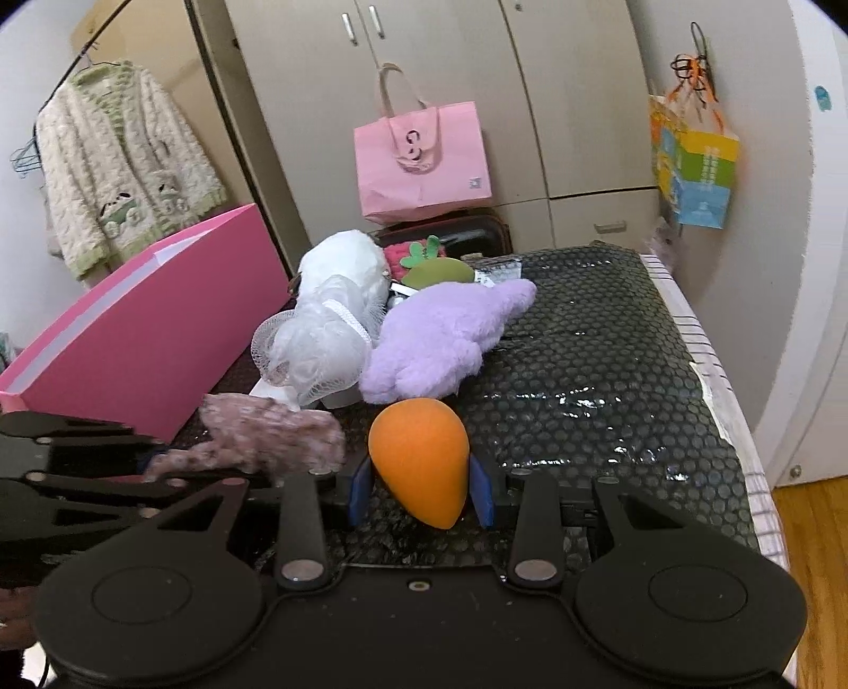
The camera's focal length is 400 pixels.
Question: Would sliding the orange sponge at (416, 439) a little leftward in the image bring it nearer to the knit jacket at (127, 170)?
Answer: yes

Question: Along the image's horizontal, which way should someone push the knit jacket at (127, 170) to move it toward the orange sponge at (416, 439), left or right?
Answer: right

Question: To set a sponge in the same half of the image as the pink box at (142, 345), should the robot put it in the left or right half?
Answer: left

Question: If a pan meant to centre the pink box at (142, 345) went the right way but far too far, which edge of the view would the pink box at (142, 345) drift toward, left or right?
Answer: right

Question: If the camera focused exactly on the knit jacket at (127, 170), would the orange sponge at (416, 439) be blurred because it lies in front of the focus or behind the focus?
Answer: in front of the focus

